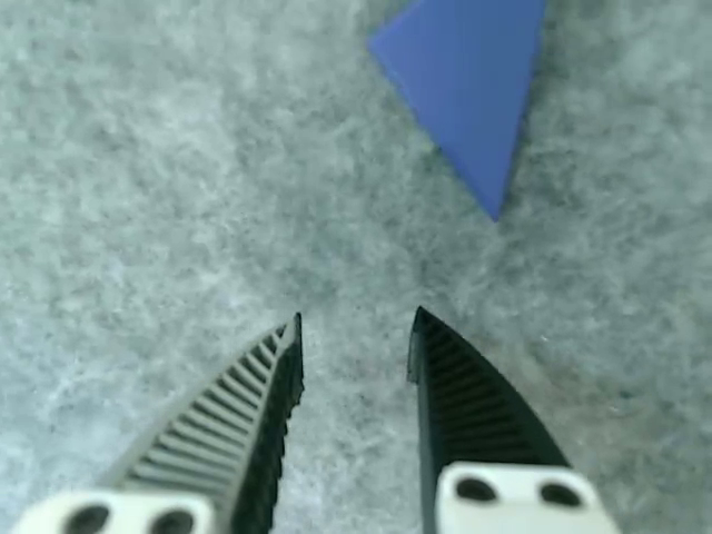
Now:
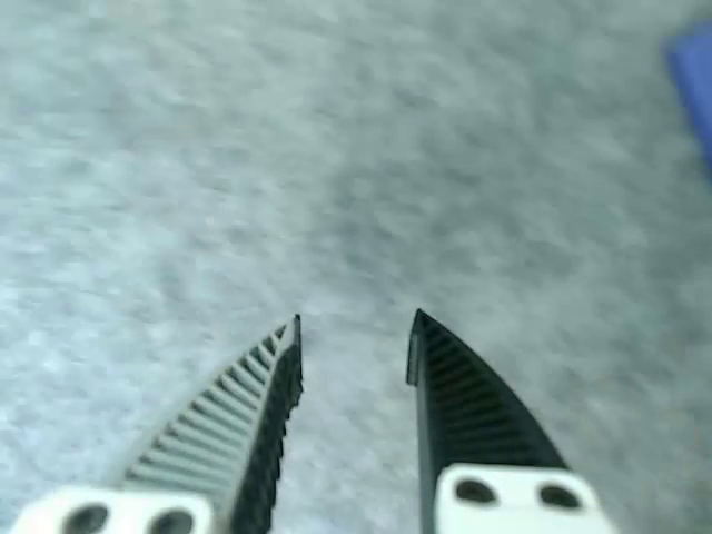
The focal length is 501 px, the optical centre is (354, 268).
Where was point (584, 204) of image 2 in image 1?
[333, 224]
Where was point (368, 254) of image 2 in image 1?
[119, 311]
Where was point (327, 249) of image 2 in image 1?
[74, 313]
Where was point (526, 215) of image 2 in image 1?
[275, 245]
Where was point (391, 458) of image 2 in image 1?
hidden
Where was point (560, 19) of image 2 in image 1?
[247, 28]
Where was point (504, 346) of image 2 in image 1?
hidden
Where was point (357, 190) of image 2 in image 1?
[86, 246]
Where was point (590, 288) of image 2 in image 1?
[364, 311]
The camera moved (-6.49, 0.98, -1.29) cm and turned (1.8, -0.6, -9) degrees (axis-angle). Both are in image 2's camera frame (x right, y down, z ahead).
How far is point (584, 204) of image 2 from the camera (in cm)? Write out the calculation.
In image 1: (333, 224)
Lens distortion: small
Corrected for the turn = (333, 224) rotated by (-1.8, 0.6, 9) degrees = (344, 237)
Parallax in x = 344 - 584 = -240 px
Pixels from centre = 344 - 354 = -10 px
Depth = (focal length * move right - pixels from centre * move ahead) / parallax = (501 * (-6.49) - (-10) * (-1.29)) / (-240) = (-3251.49 - 12.9) / (-240) = -3264.39 / (-240) = 13.6 cm
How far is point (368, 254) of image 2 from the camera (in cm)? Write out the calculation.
In image 1: (119, 311)
Lens distortion: small
Corrected for the turn = (119, 311) rotated by (-1.8, 0.6, 9) degrees = (120, 290)
Parallax in x = 120 - 368 = -248 px
Pixels from centre = 120 - 354 = -234 px
Depth = (focal length * move right - pixels from centre * move ahead) / parallax = (501 * (-6.49) - (-234) * (-1.29)) / (-248) = (-3251.49 - 301.86) / (-248) = -3553.35 / (-248) = 14.3 cm
